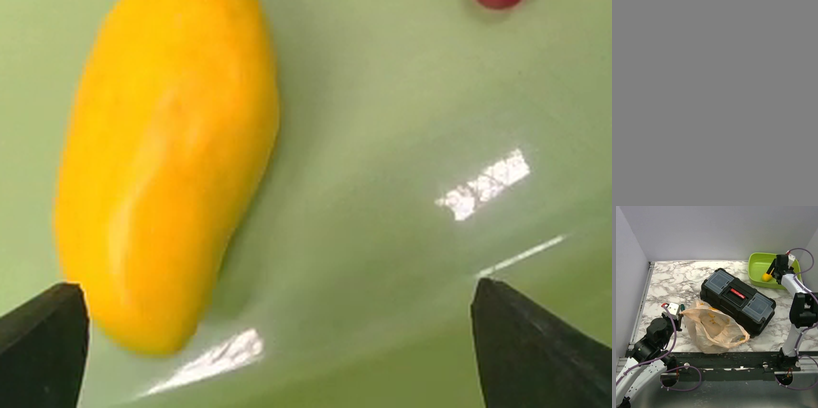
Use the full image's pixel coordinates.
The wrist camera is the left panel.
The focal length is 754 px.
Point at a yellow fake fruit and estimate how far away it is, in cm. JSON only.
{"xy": [167, 179], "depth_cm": 21.1}
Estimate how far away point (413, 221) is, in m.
0.251
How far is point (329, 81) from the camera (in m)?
0.258
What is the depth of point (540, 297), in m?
0.235
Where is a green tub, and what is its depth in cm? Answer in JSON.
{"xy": [458, 372], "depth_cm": 21.4}
